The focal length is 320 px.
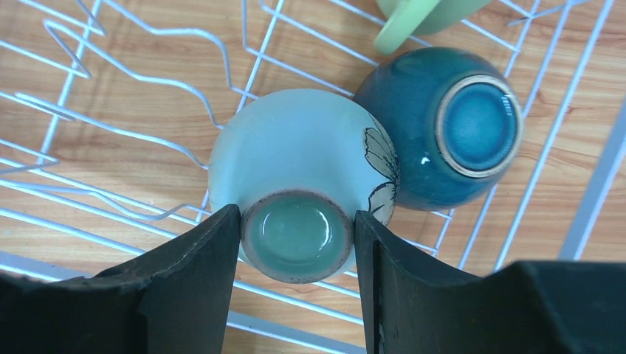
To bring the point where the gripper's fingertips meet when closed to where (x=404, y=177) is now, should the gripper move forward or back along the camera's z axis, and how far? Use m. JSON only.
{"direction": "forward", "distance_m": 0.056}

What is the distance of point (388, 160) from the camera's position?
175 millimetres

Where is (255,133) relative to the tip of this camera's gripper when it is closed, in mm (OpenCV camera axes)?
(-21, -39, 10)

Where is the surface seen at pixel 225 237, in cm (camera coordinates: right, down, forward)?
(-3.1, 2.3, 11.8)

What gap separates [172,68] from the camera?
9.46 inches

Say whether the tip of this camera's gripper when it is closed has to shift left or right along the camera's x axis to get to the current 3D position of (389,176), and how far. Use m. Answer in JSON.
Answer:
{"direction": "right", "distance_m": 0.048}

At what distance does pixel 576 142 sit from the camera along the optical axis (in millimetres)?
309

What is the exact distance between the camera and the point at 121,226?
0.25 metres

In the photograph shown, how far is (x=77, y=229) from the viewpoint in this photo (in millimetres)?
240

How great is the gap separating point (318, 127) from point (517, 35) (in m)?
0.25

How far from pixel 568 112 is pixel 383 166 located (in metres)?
0.26

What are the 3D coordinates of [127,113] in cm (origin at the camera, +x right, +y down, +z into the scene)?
(-13.8, -4.7, 23.8)

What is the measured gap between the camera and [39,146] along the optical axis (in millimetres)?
231

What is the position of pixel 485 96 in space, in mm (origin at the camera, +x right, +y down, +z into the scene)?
(106, -48, 189)

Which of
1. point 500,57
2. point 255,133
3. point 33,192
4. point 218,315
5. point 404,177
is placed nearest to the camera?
point 218,315

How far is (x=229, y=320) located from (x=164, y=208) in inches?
4.29

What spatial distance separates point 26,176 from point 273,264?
0.22 metres

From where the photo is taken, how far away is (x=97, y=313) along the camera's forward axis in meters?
0.05

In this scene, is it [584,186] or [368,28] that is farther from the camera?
[584,186]

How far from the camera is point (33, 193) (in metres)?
0.23

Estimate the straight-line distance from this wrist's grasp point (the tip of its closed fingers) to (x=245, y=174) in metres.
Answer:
0.03

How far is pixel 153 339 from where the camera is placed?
0.07 metres

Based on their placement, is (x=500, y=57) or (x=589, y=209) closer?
(x=500, y=57)

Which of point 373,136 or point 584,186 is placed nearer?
point 373,136

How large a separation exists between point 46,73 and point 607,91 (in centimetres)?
49.1

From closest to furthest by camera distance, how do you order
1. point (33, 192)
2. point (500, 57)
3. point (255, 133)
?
1. point (255, 133)
2. point (33, 192)
3. point (500, 57)

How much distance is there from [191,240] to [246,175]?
0.06 metres
